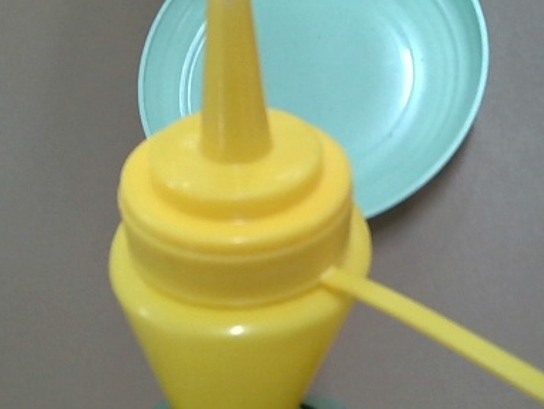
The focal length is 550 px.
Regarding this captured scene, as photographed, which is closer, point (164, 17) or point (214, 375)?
point (214, 375)

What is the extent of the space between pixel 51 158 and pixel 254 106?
12.34 inches

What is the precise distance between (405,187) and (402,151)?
0.030 meters

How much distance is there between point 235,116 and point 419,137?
9.04 inches

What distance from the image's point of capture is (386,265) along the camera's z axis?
29.0cm

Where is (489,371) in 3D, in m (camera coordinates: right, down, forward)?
(0.105, 0.080, 0.265)

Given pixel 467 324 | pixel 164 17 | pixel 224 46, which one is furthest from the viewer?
pixel 164 17

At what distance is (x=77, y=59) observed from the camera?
37.8 centimetres

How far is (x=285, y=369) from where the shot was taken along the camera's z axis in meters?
0.095

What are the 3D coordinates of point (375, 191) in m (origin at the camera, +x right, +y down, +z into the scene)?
(0.054, -0.007, 0.283)

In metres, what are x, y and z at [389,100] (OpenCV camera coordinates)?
(0.067, -0.059, 0.308)

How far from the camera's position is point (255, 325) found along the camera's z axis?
8.9 cm

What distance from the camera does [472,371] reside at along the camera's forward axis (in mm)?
267

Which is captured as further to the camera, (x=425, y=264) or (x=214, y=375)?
(x=425, y=264)

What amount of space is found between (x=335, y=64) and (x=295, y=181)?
255mm

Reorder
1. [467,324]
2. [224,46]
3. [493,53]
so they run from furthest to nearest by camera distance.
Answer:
[493,53] → [467,324] → [224,46]

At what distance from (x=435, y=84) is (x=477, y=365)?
0.149m

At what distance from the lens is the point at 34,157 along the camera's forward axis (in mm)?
365

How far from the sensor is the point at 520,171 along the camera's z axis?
28.4cm

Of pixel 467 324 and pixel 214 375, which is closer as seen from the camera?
pixel 214 375

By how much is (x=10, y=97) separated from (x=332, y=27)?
0.226m

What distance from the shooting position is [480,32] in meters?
0.278

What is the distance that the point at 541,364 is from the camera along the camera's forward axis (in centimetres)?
26.0
